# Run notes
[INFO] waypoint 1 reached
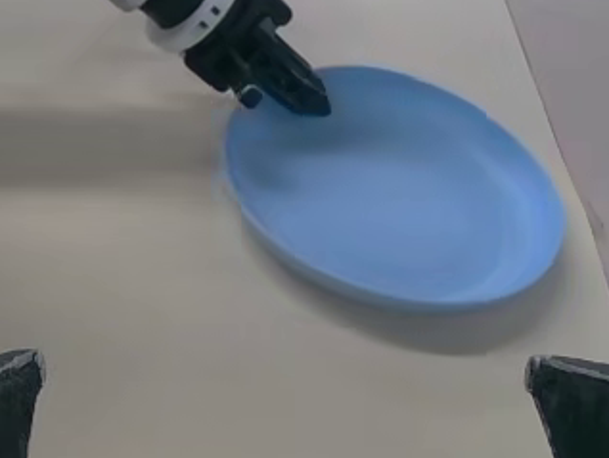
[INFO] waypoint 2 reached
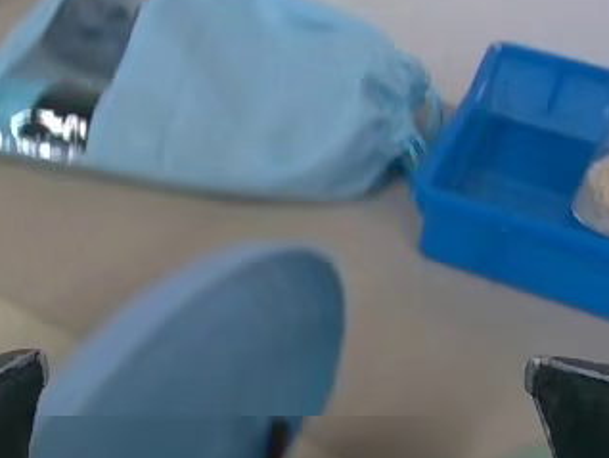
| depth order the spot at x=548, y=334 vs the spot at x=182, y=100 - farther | the spot at x=182, y=100 |
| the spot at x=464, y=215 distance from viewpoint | 49.0 centimetres |
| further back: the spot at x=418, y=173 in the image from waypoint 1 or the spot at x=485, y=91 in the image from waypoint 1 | the spot at x=485, y=91 in the image from waypoint 1 |
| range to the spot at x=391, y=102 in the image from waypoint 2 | 57.7 centimetres |
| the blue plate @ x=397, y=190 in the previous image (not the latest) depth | 44.8 centimetres |
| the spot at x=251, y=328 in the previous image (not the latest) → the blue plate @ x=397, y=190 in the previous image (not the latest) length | 13.7 centimetres |
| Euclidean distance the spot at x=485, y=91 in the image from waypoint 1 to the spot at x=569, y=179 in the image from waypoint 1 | 8.9 centimetres |
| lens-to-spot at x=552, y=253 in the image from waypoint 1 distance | 41.7 centimetres |
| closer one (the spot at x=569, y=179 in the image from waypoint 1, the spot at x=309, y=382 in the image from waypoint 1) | the spot at x=309, y=382 in the image from waypoint 1 |
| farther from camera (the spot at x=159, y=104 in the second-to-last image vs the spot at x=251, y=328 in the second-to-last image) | the spot at x=159, y=104 in the second-to-last image |
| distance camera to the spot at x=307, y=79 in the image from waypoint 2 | 58.9 centimetres |
